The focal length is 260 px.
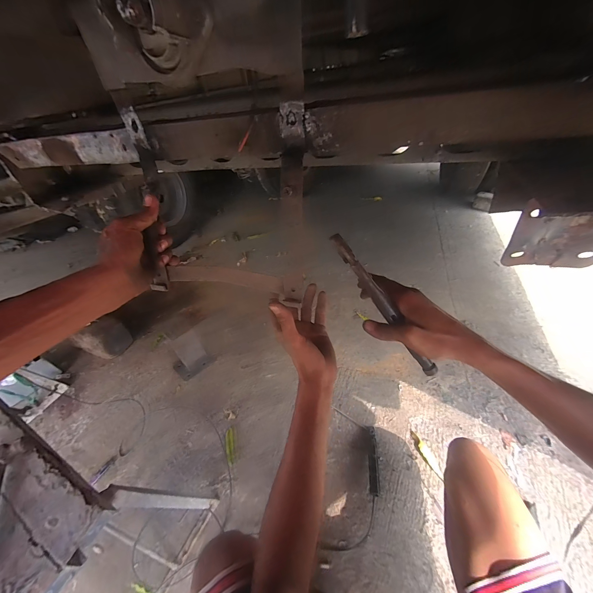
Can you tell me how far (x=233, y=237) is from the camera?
6.960 ft

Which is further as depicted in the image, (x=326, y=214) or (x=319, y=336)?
(x=326, y=214)

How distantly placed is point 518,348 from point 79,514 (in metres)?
1.408

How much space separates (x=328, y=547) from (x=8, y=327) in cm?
81.8

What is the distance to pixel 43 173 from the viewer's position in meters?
0.496

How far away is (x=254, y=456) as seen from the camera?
0.866m

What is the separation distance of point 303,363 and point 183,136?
0.322 meters

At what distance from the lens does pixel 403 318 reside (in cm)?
31.9

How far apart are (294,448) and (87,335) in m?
1.333

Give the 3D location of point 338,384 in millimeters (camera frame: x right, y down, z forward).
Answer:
(167, 346, 1031)

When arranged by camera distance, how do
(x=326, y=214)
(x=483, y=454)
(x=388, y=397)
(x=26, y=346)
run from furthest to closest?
1. (x=326, y=214)
2. (x=388, y=397)
3. (x=483, y=454)
4. (x=26, y=346)

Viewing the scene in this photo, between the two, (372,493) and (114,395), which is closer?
(372,493)

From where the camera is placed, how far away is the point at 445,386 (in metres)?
0.970

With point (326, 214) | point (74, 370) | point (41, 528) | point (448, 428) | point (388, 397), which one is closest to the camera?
point (41, 528)

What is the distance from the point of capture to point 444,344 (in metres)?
0.296

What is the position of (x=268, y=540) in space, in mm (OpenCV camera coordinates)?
(-32, 277, 298)

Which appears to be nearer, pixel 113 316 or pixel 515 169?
pixel 515 169

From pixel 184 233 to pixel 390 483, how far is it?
8.037 feet

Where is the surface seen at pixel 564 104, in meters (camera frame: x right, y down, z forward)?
(0.217, -0.155, 0.212)

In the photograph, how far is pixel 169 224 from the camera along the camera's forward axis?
2189 mm

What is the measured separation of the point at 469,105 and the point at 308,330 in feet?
1.016

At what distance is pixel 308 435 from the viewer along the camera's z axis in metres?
0.339

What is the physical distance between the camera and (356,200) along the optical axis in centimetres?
251.6
